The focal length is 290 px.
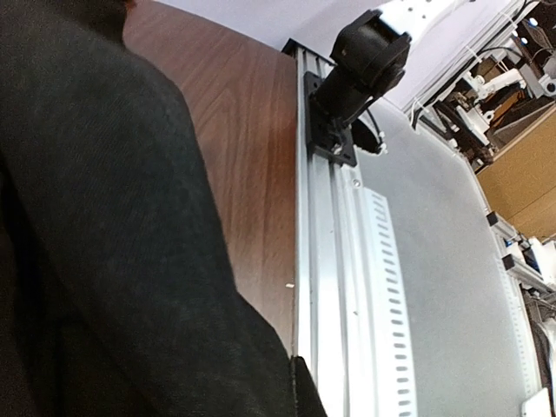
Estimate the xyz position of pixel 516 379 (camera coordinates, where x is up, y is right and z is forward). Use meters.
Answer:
(-0.261, 0.373, 0.319)

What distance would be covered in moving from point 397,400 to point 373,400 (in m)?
0.03

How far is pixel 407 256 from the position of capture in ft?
1.03

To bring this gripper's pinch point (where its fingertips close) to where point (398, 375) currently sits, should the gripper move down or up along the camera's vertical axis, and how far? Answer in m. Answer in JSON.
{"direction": "down", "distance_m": 0.087}

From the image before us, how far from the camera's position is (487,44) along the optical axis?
0.42m

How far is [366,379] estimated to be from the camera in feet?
0.67

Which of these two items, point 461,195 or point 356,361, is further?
point 461,195

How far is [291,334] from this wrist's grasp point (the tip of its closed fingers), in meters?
0.11

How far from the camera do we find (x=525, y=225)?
1.83 metres

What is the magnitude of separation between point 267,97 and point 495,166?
2582mm

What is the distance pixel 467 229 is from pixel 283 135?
1.227ft

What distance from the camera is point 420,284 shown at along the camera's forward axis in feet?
0.98

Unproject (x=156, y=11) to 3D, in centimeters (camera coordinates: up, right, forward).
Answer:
(32.0, -20.1, 34.7)

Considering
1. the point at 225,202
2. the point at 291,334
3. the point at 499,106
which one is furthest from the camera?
the point at 499,106

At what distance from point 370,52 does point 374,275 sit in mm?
240

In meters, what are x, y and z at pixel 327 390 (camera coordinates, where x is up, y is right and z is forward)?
(-0.125, 0.031, 0.185)

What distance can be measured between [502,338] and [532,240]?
486mm

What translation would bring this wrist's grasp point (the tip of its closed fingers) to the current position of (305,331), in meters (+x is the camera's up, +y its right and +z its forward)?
(-0.031, 0.013, 0.111)

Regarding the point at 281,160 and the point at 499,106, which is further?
the point at 499,106

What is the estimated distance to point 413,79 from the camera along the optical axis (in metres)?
0.54

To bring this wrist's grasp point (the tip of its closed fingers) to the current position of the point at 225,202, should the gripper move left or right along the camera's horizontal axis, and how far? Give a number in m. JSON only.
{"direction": "left", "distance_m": 0.049}

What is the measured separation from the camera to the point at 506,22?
1.221 ft

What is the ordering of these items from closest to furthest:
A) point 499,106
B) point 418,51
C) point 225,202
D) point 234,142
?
point 225,202 → point 234,142 → point 418,51 → point 499,106

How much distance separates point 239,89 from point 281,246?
0.21 metres

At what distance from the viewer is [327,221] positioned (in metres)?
0.28

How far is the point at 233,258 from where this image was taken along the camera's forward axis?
20.8 centimetres
